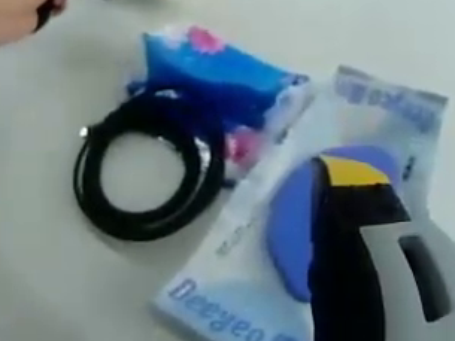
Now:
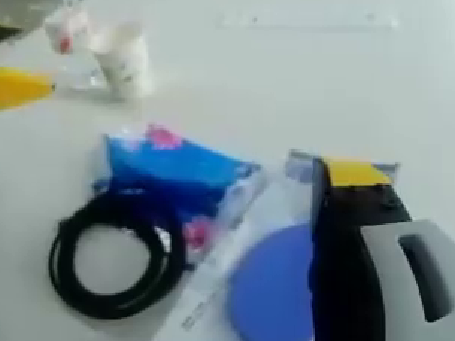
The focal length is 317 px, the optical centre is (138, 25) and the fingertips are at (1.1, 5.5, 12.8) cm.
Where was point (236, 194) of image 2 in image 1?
[284, 103]
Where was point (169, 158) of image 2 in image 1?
[211, 61]
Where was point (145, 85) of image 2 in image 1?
out of view
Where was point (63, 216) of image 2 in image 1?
[93, 121]
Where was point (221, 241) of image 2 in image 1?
[265, 157]
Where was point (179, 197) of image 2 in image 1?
[223, 101]
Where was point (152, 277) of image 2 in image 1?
[187, 194]
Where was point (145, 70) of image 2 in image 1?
out of view
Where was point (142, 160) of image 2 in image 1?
[182, 60]
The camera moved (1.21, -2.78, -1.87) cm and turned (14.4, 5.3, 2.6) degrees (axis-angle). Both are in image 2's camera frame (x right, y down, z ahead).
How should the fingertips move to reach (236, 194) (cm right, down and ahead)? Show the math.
Match in image 1: (284, 103)
Lens distortion: significant, but it mostly cancels in the depth
Without the rotation = (284, 103) rotated by (-14.4, -5.3, -2.6) degrees = (267, 183)
Disparity in x = 267 − 236 = 31 px
Pixels from centre = 267 − 138 = 129 px
Depth = (focal length × move right − pixels from centre × move ahead) ÷ disparity = (317 × 1.21 − 129 × (-1.87)) ÷ 31 = (383.57 − (-241.23)) ÷ 31 = 624.8 ÷ 31 = 20.2 cm
Right of the camera ≈ 7.2 cm
Down from the camera ≈ 12.5 cm
Offset = (right, down, depth) − fingertips = (7.2, 12.5, 20.2) − (1.1, 5.5, 12.8) = (6.1, 7.0, 7.4) cm
Between the fingers? no
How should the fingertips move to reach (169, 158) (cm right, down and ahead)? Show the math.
Match in image 1: (211, 61)
Lens distortion: significant, but it mostly cancels in the depth
Without the rotation = (211, 61) rotated by (-14.4, -5.3, -2.6) degrees = (188, 142)
Disparity in x = 188 − 169 = 19 px
Pixels from centre = 188 − 138 = 50 px
Depth = (focal length × move right − pixels from centre × move ahead) ÷ disparity = (317 × 1.21 − 50 × (-1.87)) ÷ 19 = (383.57 − (-93.5)) ÷ 19 = 477.07 ÷ 19 = 25.1 cm
Right of the camera ≈ 2.6 cm
Down from the camera ≈ 11.4 cm
Offset = (right, down, depth) − fingertips = (2.6, 11.4, 25.1) − (1.1, 5.5, 12.8) = (1.5, 5.9, 12.3) cm
Between the fingers? no
